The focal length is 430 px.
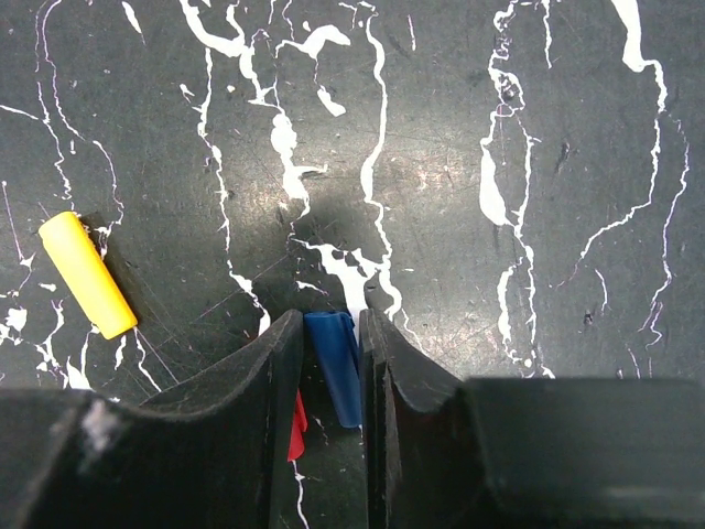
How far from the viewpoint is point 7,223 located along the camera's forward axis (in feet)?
0.467

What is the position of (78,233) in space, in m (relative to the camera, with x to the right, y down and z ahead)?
(-0.087, -0.011, 0.136)

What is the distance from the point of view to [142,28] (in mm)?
139

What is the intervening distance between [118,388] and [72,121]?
0.091 metres

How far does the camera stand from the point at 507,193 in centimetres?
15.4

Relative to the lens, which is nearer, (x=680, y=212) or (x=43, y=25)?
(x=43, y=25)

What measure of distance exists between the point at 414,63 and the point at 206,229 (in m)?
0.091

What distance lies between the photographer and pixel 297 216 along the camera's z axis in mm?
149

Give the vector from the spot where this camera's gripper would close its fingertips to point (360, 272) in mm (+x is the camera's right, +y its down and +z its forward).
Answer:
(11, -15, 4)

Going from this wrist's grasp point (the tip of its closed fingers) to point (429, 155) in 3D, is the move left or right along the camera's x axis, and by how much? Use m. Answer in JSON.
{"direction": "right", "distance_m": 0.034}

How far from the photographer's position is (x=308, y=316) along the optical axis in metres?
0.150

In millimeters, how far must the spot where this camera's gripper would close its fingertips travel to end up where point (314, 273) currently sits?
16

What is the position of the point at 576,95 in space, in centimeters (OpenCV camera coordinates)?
(7.9, -6.1, 15.2)

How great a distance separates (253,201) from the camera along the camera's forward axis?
0.485ft

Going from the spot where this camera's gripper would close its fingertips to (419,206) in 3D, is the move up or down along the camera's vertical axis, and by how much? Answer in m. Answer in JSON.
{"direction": "up", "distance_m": 0.038}

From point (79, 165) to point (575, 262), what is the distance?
0.176 m

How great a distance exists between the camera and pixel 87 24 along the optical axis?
138 millimetres

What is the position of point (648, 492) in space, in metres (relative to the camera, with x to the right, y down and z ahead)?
(0.021, 0.016, 0.030)

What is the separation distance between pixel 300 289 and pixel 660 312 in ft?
0.447

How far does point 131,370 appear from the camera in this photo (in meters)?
0.151

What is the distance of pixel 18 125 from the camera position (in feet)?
0.458

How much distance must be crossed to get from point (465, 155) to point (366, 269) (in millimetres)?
53

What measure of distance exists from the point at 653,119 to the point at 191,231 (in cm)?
16.9
